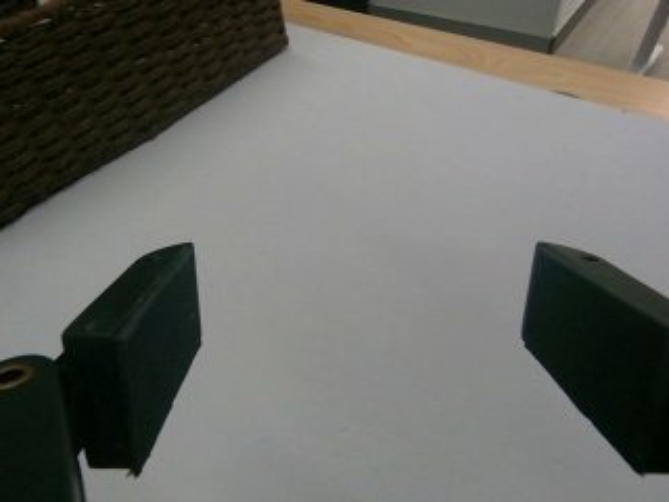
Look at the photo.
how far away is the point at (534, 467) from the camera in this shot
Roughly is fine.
20cm.
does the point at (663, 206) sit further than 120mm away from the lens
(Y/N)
Y
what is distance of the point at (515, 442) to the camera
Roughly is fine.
Roughly 21cm.
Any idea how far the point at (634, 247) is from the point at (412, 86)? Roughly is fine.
Roughly 22cm in a straight line.
